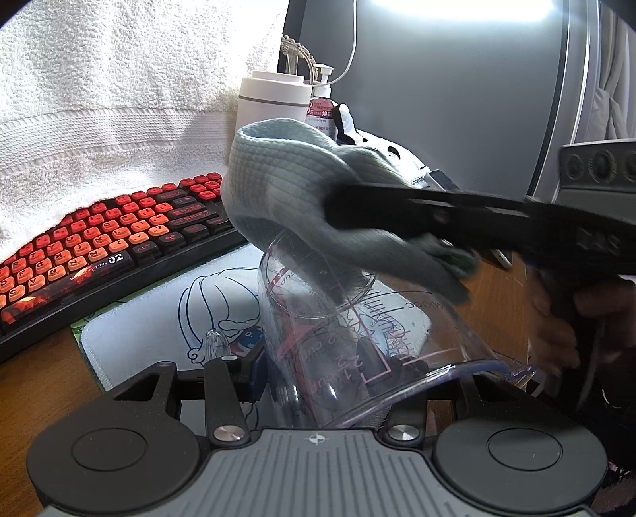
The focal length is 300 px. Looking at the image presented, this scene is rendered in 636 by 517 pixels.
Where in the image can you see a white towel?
[99,100]

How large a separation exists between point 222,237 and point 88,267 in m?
0.114

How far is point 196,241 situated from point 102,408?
0.179 m

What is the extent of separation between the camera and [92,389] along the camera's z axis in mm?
116

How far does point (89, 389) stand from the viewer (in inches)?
4.54

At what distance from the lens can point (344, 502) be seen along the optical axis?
4.2 centimetres

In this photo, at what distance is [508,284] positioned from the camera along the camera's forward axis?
302 millimetres

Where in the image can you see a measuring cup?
(358, 338)

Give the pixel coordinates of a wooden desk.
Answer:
[36, 358]

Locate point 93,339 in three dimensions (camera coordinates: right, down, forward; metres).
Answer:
(-0.143, 0.045, 0.140)

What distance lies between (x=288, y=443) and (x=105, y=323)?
0.539ft

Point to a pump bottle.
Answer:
[323, 107]

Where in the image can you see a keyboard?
(99, 239)

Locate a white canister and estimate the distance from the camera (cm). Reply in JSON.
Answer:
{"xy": [270, 103], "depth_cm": 31.3}

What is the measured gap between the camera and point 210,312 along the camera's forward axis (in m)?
0.181

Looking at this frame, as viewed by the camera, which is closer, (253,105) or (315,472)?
(315,472)

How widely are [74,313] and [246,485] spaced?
0.178 m

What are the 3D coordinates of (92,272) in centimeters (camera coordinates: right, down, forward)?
(-15.8, 0.3, 15.8)

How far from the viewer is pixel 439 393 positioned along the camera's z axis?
8.1cm

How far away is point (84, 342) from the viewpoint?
0.136m

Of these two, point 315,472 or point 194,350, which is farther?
point 194,350

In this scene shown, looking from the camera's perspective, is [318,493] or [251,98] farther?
[251,98]

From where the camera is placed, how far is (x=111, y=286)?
16.4cm
